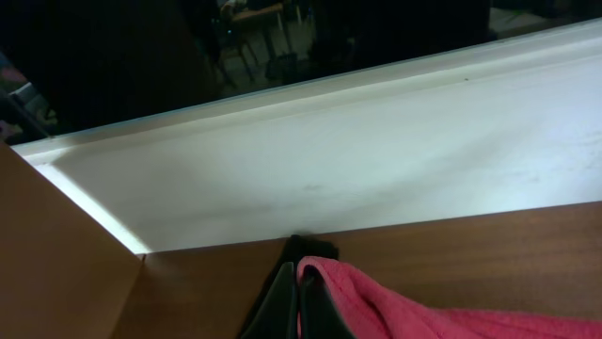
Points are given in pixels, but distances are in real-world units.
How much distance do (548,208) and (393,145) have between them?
414 millimetres

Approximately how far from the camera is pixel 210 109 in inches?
21.86

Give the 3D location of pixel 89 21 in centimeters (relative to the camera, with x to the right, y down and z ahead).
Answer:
(-36.0, -25.3, 51.4)

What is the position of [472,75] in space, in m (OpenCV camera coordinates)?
(0.265, -0.146, 0.470)

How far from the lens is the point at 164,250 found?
0.849 metres

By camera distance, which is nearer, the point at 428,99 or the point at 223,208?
the point at 428,99

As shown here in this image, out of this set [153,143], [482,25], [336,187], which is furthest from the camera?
[336,187]

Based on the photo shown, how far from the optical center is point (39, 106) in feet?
2.010

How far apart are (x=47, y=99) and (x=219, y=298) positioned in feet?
1.829

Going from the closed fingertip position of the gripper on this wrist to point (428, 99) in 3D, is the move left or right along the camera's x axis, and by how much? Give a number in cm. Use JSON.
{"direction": "right", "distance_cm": 20.7}

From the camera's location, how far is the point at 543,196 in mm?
656

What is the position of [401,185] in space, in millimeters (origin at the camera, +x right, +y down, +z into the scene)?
(208, 31, 640)

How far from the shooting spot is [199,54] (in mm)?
535

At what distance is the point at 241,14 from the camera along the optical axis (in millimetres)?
491

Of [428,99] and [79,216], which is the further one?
[79,216]

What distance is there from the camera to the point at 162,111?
616 millimetres

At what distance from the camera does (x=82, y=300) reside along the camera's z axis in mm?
649

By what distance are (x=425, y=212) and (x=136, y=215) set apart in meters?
0.685

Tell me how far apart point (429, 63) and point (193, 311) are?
0.705 metres

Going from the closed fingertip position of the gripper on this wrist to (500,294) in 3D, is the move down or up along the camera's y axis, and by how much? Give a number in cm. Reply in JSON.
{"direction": "down", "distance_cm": 20.2}

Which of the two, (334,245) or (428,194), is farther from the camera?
(334,245)

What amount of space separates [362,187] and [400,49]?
0.281 meters

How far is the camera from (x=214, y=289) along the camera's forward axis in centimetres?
72.8

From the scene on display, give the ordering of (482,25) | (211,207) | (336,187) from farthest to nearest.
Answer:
(211,207)
(336,187)
(482,25)

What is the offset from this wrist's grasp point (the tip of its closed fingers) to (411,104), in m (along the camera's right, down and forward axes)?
(0.182, -0.143, 0.408)

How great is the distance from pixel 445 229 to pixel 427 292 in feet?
0.524

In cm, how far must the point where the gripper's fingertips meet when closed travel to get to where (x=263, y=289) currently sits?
63.6
